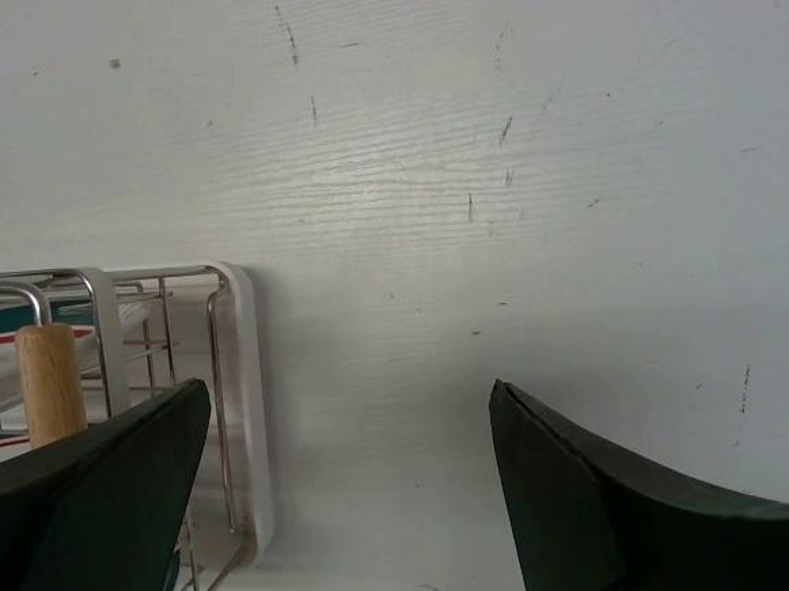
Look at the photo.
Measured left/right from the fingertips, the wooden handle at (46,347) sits 82 mm to the left.
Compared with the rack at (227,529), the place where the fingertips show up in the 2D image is higher.
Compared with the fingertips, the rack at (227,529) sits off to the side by 81 mm to the left.
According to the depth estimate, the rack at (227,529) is 321 mm from the camera.
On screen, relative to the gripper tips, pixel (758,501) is lower.
